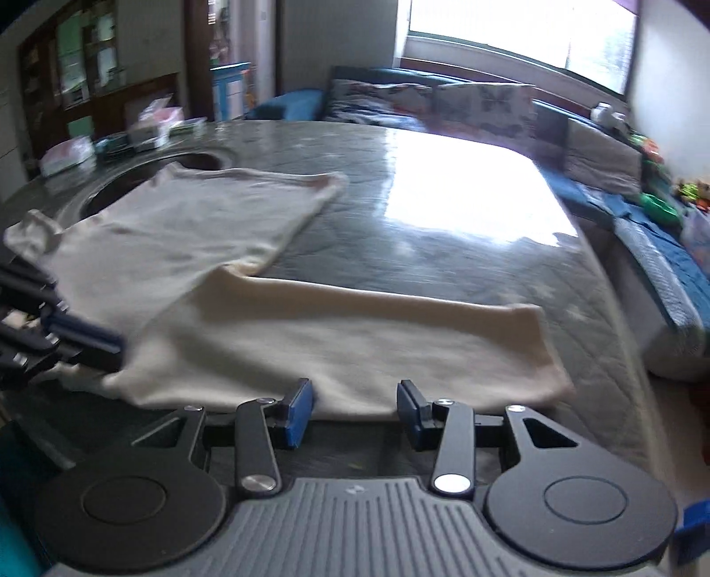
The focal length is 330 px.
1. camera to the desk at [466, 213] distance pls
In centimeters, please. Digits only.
33.8
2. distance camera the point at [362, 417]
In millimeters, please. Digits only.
164
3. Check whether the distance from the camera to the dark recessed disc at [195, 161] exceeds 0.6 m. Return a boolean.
false
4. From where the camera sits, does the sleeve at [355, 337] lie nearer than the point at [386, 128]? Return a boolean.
true
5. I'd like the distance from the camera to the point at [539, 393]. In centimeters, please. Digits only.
17.0
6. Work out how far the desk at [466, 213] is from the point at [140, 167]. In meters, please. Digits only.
0.539
